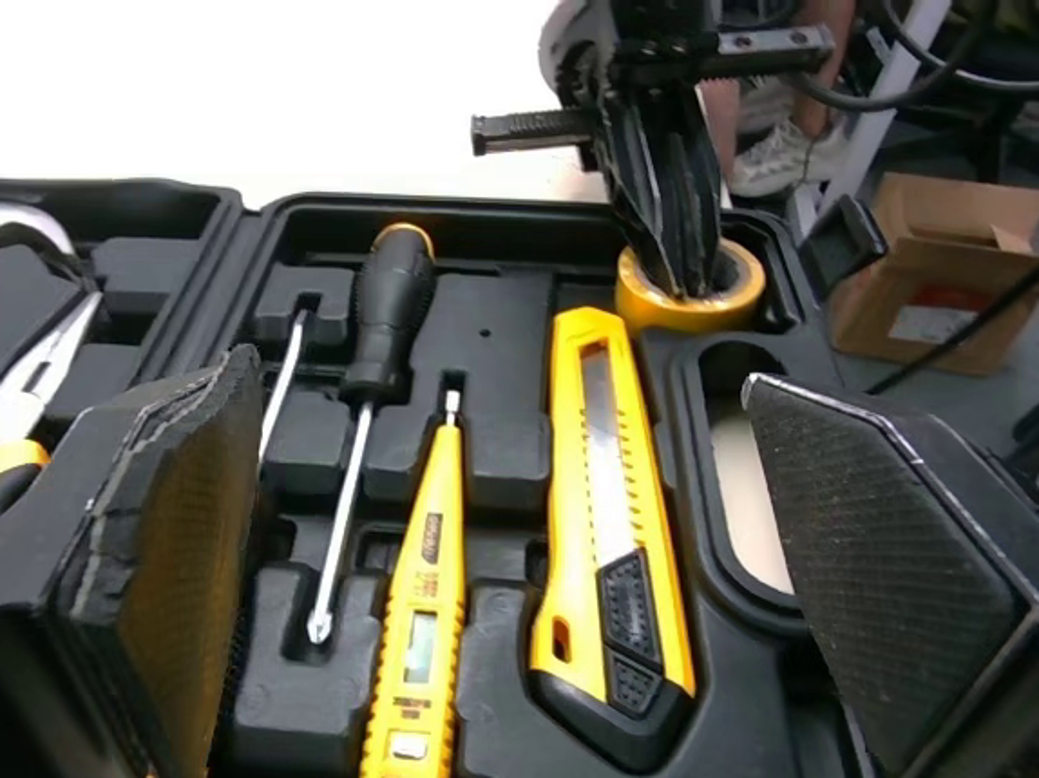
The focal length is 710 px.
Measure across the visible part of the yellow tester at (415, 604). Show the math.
Actual size ≈ 1.8 cm
Edge pixels: (388, 601), (461, 610)
Size in the image = √((461 - 388)² + (610 - 601)²) = 74 px
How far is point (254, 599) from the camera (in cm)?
17.0
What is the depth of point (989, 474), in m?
0.066
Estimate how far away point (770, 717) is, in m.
0.150
